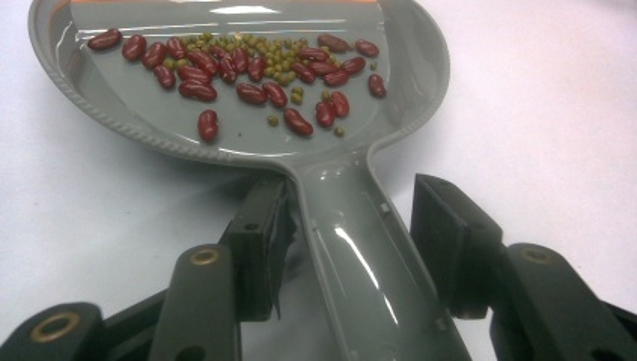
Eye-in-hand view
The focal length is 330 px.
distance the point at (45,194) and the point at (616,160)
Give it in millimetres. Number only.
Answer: 278
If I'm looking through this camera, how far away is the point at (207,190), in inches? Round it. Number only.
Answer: 5
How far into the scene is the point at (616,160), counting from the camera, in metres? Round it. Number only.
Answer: 0.18
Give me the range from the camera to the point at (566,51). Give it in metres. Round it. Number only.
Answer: 0.23
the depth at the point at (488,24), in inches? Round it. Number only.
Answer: 9
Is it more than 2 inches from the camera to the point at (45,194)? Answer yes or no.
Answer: yes
